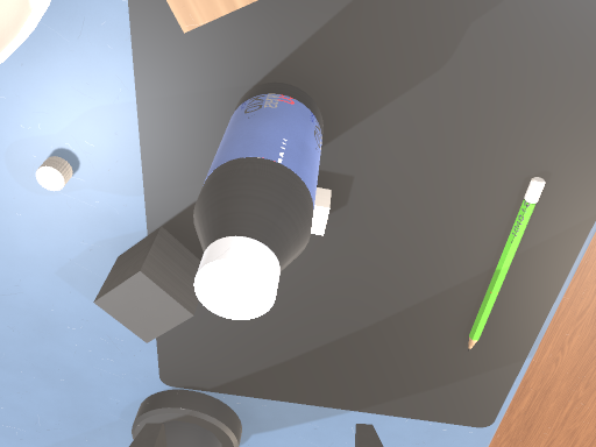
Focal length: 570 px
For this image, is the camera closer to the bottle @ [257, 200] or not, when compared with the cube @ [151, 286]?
yes

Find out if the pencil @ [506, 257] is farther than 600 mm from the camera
no

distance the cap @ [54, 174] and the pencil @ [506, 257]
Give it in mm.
273 mm

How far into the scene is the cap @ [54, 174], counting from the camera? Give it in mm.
331 mm

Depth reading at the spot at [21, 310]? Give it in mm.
421 mm

